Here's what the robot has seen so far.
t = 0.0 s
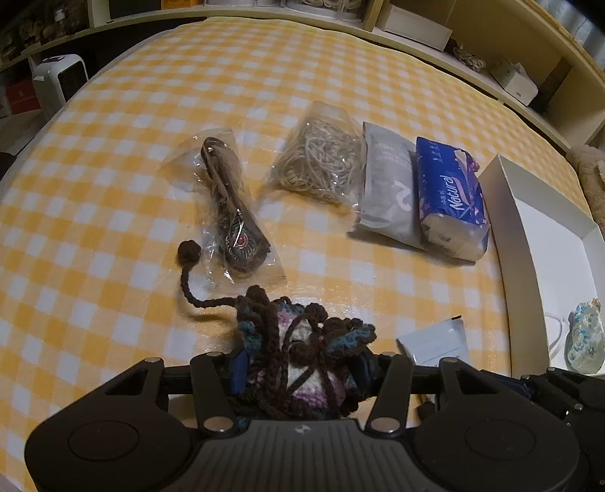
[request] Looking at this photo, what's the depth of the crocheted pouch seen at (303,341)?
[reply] Looks like 12.4 cm.
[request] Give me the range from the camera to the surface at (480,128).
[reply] It's roughly 36.5 cm from the lens.
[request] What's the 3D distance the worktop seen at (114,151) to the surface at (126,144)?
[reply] Close to 1.4 cm.
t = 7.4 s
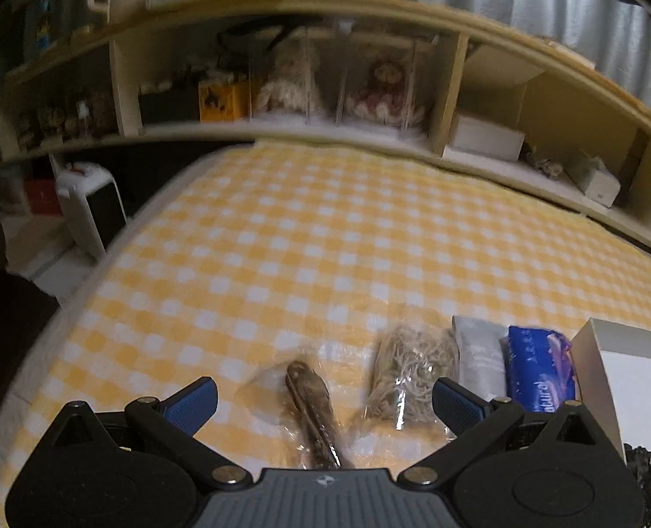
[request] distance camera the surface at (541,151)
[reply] It's about 68.7 cm away.
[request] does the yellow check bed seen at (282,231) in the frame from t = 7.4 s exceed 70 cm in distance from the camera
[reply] no
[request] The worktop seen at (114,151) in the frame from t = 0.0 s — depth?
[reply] 20.4 cm.
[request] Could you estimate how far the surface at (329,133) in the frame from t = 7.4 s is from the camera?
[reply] The depth is 59.1 cm.
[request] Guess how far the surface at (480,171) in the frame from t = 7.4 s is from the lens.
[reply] Maybe 55.5 cm.
